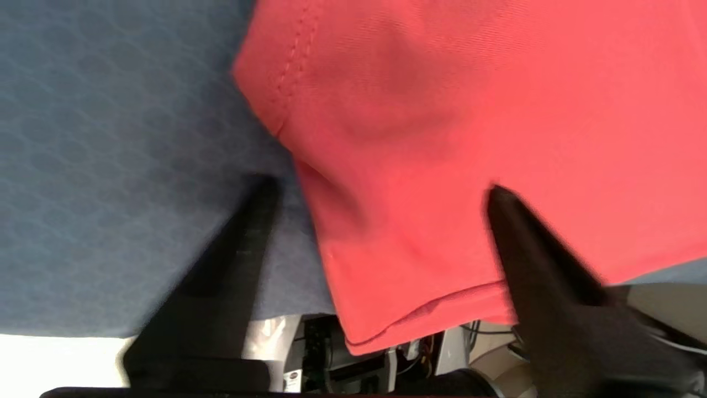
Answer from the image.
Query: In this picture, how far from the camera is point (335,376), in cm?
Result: 65cm.
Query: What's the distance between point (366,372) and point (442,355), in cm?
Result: 15cm.
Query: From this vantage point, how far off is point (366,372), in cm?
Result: 66cm.
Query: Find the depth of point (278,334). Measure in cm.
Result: 52cm.
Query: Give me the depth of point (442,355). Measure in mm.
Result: 670mm.
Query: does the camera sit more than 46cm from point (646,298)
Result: Yes.
